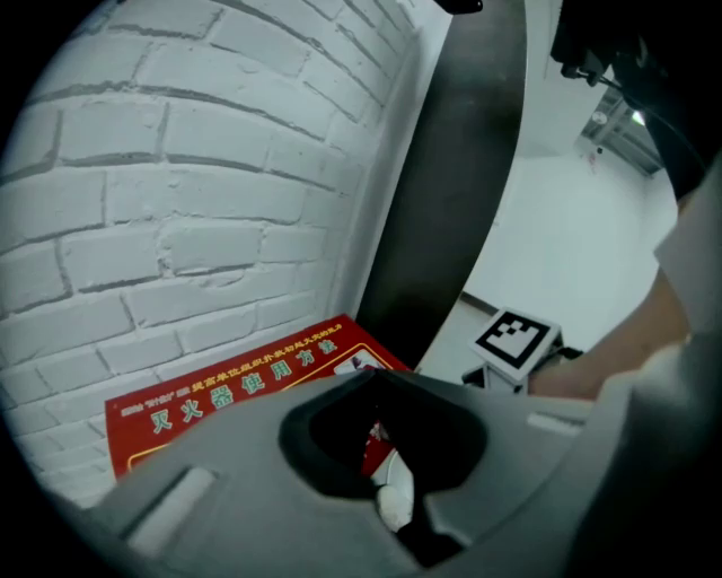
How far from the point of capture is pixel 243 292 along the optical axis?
20.4 centimetres

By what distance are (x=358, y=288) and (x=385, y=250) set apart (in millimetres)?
107

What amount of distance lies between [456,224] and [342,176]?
0.206m

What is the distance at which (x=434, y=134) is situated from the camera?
0.808 ft

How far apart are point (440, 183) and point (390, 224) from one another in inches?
4.80

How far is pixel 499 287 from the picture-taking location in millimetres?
2173

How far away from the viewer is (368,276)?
381 millimetres

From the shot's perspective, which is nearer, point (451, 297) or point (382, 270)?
point (451, 297)

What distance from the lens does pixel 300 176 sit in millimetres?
199

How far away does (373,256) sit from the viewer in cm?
36.5

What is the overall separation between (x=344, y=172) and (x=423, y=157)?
0.518ft

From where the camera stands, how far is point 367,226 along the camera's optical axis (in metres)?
0.329

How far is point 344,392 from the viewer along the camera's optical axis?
0.245 feet

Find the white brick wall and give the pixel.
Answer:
(203, 169)

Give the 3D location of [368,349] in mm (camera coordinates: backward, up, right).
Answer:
(-238, -92, 6)

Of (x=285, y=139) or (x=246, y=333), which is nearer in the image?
(x=285, y=139)

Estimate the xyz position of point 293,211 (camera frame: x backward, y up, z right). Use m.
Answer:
(-0.217, 0.104, -0.098)

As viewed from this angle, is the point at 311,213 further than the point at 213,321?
Yes
